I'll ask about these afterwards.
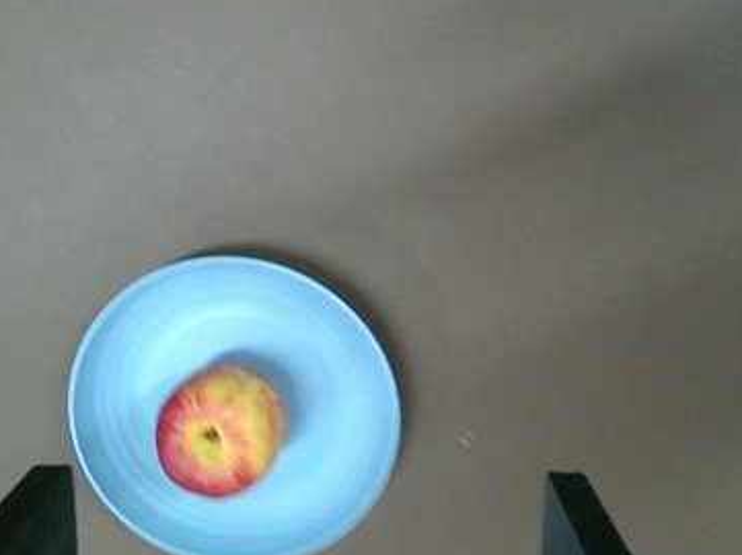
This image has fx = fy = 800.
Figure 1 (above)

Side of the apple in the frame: left.
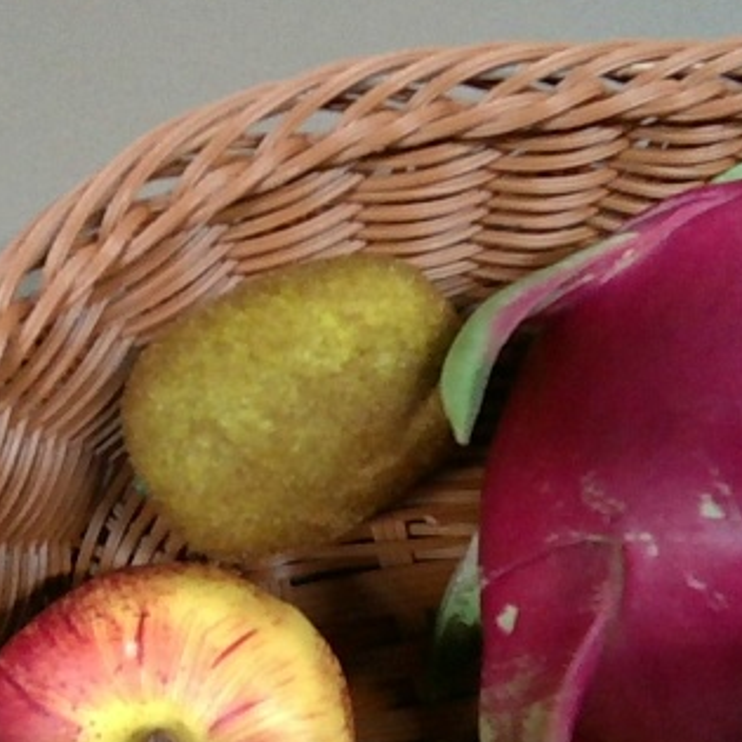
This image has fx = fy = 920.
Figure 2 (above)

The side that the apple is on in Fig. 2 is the left.
